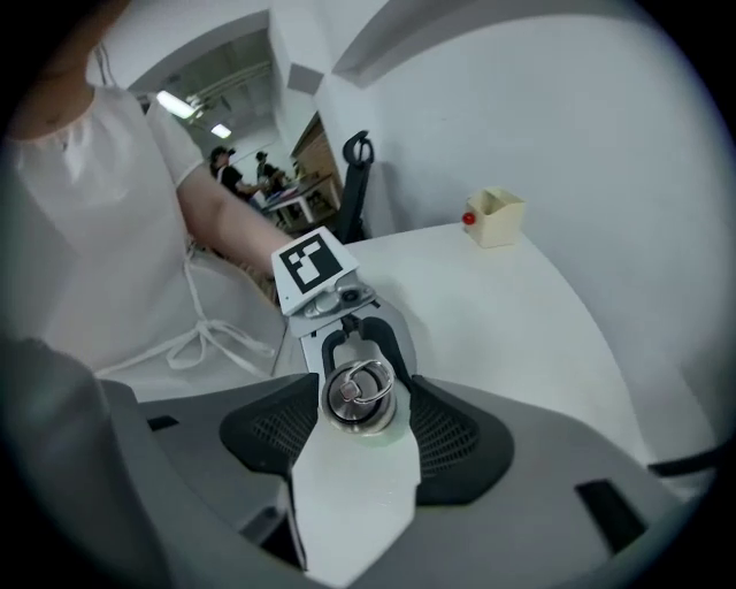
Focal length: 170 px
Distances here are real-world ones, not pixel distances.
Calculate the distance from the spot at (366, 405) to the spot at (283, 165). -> 496.0 cm.
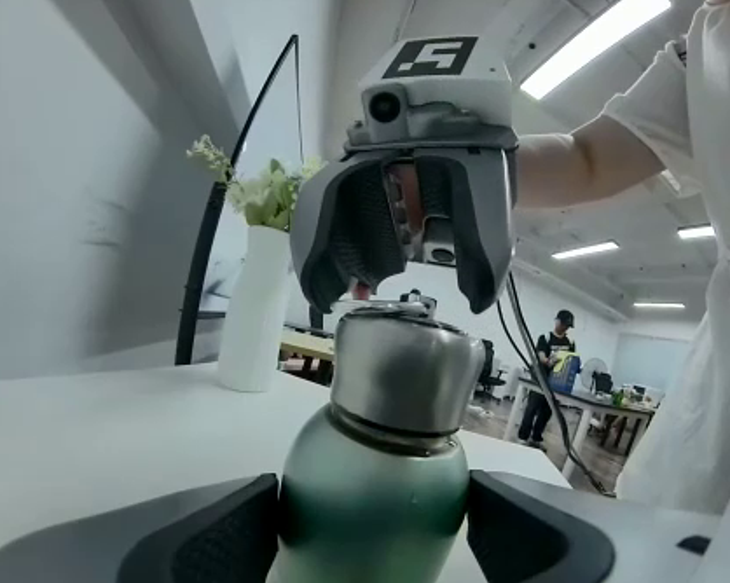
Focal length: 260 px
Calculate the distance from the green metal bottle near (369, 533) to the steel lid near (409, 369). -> 5.8 cm.
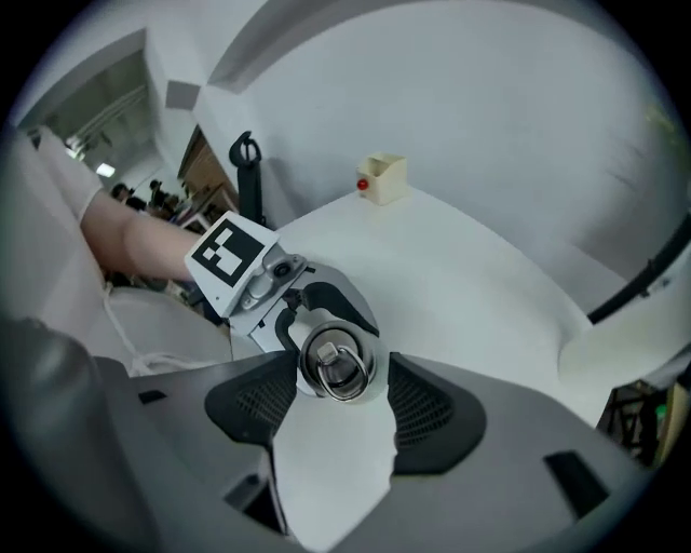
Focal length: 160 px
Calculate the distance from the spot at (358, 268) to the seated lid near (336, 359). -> 24.1 cm.
